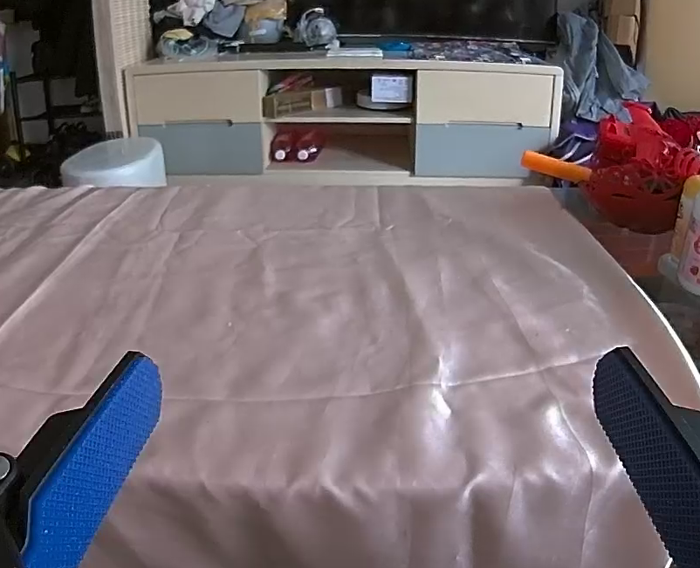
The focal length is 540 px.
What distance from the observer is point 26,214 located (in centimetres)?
65.2

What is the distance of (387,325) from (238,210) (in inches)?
11.89

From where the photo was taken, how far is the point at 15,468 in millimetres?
73

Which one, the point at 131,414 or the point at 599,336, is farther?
the point at 599,336

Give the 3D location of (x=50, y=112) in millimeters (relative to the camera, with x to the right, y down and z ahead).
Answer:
(-1316, -700, 1992)

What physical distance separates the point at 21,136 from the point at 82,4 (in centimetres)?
68.2

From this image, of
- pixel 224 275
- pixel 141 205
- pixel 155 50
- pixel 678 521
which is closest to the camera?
pixel 678 521

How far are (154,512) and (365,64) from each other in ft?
4.973

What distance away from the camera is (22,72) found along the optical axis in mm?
1909

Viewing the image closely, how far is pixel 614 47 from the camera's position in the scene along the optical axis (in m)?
1.544

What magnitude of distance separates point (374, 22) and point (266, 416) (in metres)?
1.795

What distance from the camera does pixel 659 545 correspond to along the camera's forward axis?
0.303 meters

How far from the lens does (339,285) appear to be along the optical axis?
50.2 cm

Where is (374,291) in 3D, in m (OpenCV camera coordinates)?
(0.022, 0.007, 0.493)

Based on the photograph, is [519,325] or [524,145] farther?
[524,145]

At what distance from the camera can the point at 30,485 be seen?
0.071 m

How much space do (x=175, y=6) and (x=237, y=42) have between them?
0.903 ft

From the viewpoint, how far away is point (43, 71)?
6.160ft

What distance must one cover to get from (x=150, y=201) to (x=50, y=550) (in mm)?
682

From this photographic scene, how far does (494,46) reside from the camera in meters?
1.720

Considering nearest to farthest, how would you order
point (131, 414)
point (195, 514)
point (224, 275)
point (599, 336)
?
point (131, 414), point (195, 514), point (599, 336), point (224, 275)

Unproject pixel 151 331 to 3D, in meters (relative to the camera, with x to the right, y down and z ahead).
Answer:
(-0.167, 0.043, 0.434)

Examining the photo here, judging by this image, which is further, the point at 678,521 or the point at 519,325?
the point at 519,325
